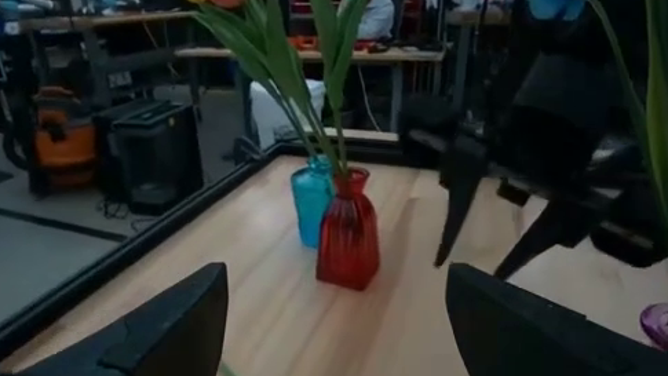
Prompt: Give me the range from the camera to point (390, 70). Give it in m.
Response: About 3.10 m from the camera.

Prompt: Which of the red vase at (349, 238) and point (143, 62) is at the front, depth-wise?
Response: The red vase at (349, 238), it seems.

Prompt: Distance between the red vase at (349, 238) and point (546, 77) please
Give it in m.
Response: approx 0.21 m

Prompt: Depth to point (40, 35), please. Give it in m.
Response: 3.18 m.

Prompt: From this vantage point, how far off is point (546, 77), in m?
Response: 0.27 m or so.

Prompt: Compute the depth of point (154, 375) in camera coordinates. Give it in m.
Response: 0.06 m from the camera.

Prompt: does point (21, 95) sit further than 2.3 m away from the lens
True or false?
Response: True

Prompt: What's the as-the-crow-flies distance from point (552, 254) to point (21, 95), in m?
Response: Best guess: 3.75 m.

